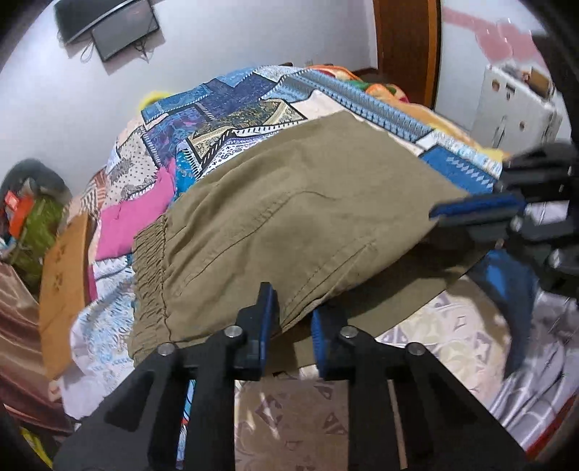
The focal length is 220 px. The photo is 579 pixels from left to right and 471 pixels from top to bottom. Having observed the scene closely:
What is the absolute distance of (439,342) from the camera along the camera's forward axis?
0.09 m

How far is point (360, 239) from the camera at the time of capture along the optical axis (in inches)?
4.26

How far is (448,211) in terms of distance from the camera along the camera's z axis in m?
0.09

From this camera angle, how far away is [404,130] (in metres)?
0.34

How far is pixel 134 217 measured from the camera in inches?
14.98

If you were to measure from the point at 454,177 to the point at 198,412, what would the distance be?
35.3cm

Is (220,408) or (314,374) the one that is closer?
(220,408)

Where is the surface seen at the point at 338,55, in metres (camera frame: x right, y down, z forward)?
(0.444, -1.659, 1.554)

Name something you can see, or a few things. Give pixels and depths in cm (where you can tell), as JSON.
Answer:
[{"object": "patchwork bedspread", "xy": [231, 108]}, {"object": "doorway", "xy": [409, 43]}, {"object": "wooden lap tray", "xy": [61, 283]}, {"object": "pink cloth", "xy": [133, 221], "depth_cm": 37.4}, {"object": "elastic waistband", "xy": [148, 275], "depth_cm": 16.5}]

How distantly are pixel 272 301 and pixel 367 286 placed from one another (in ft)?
0.20

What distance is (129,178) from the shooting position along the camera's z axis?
1.542 ft

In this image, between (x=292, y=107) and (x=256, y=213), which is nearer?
(x=256, y=213)

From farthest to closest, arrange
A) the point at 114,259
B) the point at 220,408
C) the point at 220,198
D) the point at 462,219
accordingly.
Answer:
the point at 114,259
the point at 220,198
the point at 462,219
the point at 220,408

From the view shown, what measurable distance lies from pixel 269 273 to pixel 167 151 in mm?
566

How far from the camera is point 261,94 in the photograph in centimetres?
52.5

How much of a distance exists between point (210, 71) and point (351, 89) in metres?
1.24

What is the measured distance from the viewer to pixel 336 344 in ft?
0.24

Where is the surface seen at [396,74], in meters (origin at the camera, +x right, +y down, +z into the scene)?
(1.057, -1.583, 1.604)
